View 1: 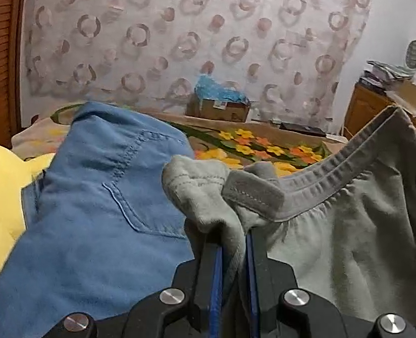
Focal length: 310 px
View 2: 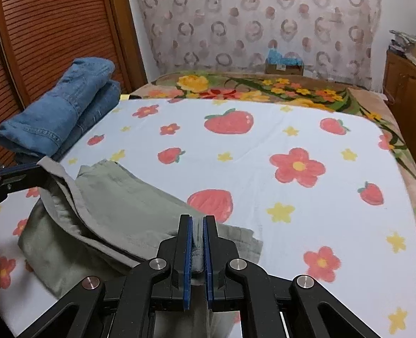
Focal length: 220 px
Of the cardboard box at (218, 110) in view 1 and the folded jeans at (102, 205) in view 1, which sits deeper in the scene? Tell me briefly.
the cardboard box
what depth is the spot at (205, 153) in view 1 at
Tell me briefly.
Somewhere near 114 centimetres.
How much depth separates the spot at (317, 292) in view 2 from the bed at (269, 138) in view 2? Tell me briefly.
Looks like 24 centimetres.
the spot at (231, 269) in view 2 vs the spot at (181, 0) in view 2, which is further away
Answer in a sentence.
That would be the spot at (181, 0) in view 2.
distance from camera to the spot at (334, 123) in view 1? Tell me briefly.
Estimated at 218 centimetres.
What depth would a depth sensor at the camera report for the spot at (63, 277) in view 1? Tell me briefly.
About 16 centimetres.
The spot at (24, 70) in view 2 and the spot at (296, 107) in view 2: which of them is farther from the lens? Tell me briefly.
the spot at (24, 70) in view 2
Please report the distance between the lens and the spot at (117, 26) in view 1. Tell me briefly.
Somewhere near 170 centimetres.
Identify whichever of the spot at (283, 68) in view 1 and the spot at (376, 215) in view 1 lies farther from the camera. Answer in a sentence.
The more distant is the spot at (283, 68) in view 1.
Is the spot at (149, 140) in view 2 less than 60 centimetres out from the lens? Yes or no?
yes
